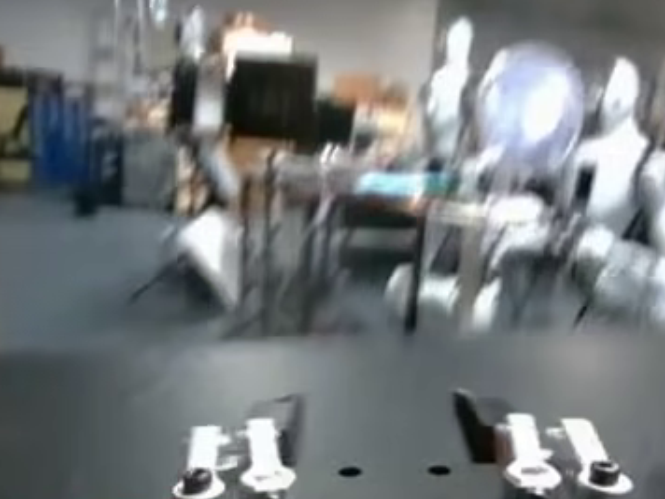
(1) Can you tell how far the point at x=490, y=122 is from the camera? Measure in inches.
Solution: 68.5 inches
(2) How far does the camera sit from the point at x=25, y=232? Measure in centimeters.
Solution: 466.9 centimeters
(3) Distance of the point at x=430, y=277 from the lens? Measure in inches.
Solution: 125.6 inches
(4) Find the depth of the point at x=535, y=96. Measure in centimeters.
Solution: 171.3 centimeters
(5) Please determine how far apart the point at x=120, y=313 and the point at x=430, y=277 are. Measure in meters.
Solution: 1.585 meters
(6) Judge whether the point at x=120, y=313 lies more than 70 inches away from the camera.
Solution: Yes
